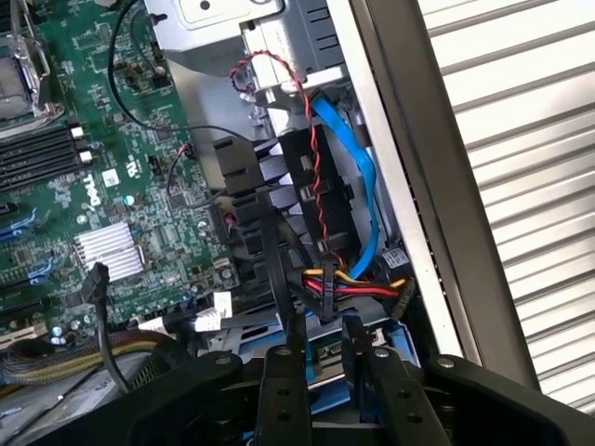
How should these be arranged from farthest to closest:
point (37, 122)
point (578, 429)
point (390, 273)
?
point (37, 122) > point (390, 273) > point (578, 429)

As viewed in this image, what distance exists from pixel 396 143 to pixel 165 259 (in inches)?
8.72

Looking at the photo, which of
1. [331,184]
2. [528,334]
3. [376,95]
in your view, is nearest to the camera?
[376,95]

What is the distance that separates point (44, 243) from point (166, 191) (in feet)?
0.365

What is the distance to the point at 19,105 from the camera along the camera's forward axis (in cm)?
29.8

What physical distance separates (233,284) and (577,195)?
0.356 metres

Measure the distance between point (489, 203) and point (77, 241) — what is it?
0.380m

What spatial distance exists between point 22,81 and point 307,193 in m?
0.262

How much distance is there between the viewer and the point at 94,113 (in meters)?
0.306

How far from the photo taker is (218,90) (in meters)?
0.325

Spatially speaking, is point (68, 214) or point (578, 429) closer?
point (578, 429)

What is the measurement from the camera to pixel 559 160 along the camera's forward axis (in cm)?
37.1

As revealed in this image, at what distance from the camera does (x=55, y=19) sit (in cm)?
30.3

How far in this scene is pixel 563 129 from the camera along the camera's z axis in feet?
1.205

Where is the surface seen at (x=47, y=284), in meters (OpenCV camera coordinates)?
(-0.208, 0.048, 0.302)

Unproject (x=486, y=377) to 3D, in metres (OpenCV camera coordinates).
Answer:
(0.050, 0.040, 0.096)

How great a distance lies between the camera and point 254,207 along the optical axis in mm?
244

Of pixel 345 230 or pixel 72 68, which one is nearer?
pixel 345 230

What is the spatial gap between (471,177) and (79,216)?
0.976ft

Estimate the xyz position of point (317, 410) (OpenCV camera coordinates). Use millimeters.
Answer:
(12, 106, 209)

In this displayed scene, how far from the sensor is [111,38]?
0.291 m

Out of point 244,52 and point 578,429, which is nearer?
point 578,429

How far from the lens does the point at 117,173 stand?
308 millimetres
